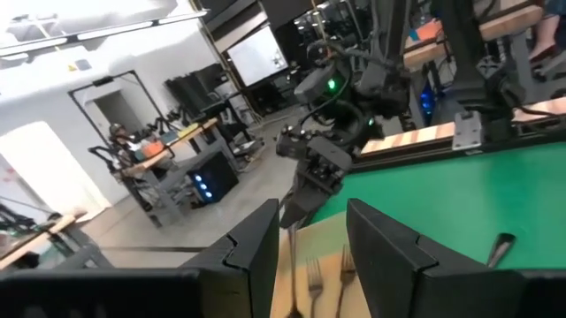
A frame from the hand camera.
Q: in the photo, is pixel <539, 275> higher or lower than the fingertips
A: lower
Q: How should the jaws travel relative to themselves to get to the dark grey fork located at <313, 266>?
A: 3.6 centimetres right; 27.7 centimetres down; 29.8 centimetres forward
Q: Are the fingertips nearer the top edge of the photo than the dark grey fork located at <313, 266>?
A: yes
